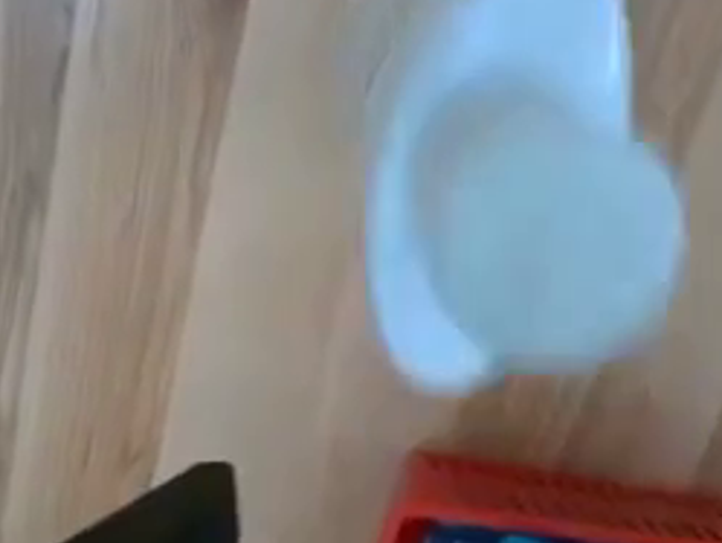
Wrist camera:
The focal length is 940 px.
Query: Can you tell how far the surface at (326, 364) is from the camera, in centimeters? Number only.
Result: 29.4
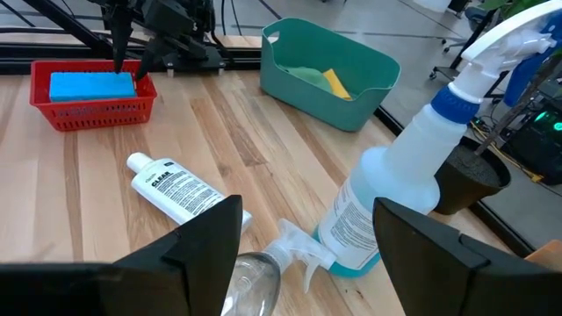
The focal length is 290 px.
Query: Can you tell how far the surface at (309, 17) is from the camera, in centimeters? Number only.
Result: 381.7
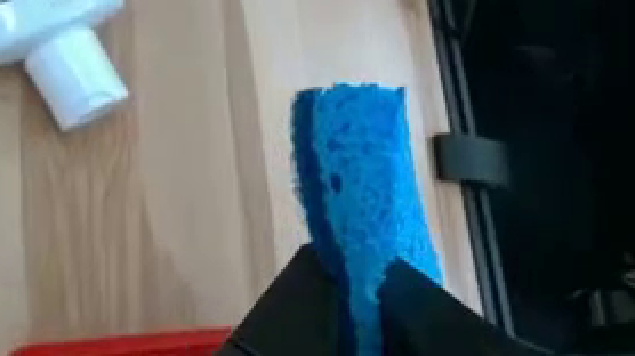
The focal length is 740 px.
Query: Can you tell how far the surface at (277, 69) is from the camera, in centimeters? Number only.
Result: 34.3
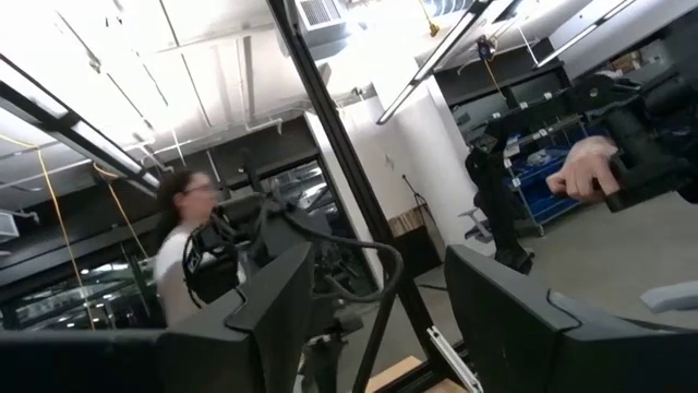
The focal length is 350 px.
Query: Can you tell how far the surface at (494, 311) is from the camera, in centimeters? Number only.
Result: 7.7
